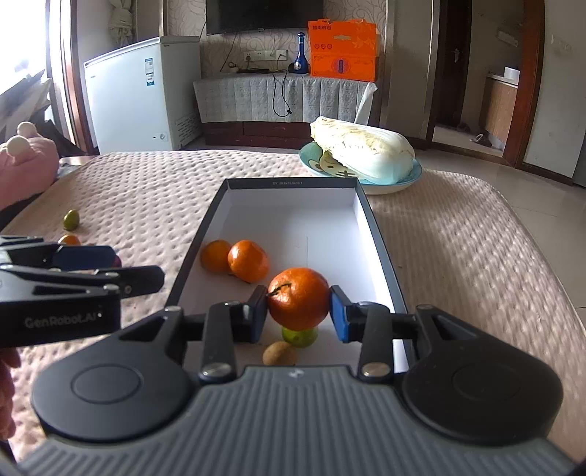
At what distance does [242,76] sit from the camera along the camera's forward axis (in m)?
1.64

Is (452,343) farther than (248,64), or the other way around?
(248,64)

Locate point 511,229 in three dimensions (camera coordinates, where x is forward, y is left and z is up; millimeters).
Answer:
(319, -327, -7)

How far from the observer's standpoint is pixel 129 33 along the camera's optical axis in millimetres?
1673

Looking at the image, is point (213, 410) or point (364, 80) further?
point (364, 80)

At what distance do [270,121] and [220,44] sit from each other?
0.90m

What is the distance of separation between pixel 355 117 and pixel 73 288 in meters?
1.73

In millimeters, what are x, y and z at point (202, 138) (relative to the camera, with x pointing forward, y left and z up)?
(2017, 754, 695)

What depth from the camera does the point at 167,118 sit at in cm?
159.2

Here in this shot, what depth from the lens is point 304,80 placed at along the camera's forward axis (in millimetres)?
1510

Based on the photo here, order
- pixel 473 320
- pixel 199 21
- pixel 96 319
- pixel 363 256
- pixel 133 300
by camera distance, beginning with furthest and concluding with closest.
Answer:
pixel 199 21, pixel 363 256, pixel 133 300, pixel 473 320, pixel 96 319

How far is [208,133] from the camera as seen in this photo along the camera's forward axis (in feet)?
6.13

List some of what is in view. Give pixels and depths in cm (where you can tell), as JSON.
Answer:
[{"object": "blue plate", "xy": [388, 186], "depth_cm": 36.5}, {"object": "orange tangerine", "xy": [299, 297], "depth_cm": 12.8}, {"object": "brown kiwi", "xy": [278, 352], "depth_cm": 16.9}, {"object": "napa cabbage", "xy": [362, 152], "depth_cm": 38.5}, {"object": "pink plush toy", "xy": [25, 161]}, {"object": "green fruit", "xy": [300, 337]}]

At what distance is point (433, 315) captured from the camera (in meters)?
0.08

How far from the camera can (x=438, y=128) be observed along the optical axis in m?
2.58

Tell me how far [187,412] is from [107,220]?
0.40m

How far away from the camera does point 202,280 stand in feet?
0.81

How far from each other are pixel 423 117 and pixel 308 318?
7.076ft
